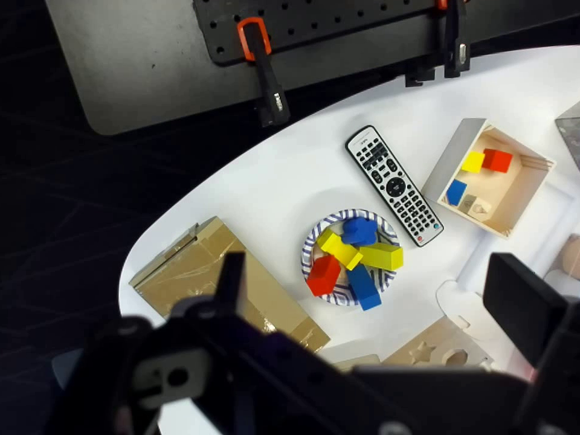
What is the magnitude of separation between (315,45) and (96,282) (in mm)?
1228

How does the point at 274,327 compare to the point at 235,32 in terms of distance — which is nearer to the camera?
the point at 235,32

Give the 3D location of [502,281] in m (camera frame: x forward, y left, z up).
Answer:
(0.151, -0.071, -0.022)

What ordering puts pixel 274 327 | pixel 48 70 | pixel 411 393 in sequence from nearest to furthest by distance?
1. pixel 411 393
2. pixel 274 327
3. pixel 48 70

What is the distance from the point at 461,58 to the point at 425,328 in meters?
0.456

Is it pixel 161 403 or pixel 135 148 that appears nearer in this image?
pixel 161 403

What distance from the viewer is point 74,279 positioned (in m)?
1.427

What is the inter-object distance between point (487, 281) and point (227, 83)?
15.17 inches

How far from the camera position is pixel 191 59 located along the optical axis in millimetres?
469

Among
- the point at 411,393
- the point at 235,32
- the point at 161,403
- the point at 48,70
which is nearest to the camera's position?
the point at 411,393

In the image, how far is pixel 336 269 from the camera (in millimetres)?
660

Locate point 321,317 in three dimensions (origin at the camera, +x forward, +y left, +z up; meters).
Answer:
(0.720, -0.050, -0.162)

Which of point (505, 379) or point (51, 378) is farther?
point (51, 378)

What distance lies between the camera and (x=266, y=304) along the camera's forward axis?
0.632 meters

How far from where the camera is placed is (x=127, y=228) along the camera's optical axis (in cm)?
141.3

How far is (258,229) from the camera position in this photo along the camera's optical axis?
670 millimetres

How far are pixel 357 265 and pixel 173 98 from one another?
1.192ft

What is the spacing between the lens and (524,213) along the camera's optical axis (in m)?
0.661

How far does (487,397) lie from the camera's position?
0.089 metres

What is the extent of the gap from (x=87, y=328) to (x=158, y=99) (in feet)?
4.054

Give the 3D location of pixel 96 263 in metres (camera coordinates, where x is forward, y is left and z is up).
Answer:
(1.425, 0.628, -0.150)

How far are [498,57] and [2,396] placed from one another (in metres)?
1.744

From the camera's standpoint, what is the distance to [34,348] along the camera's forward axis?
4.800 feet
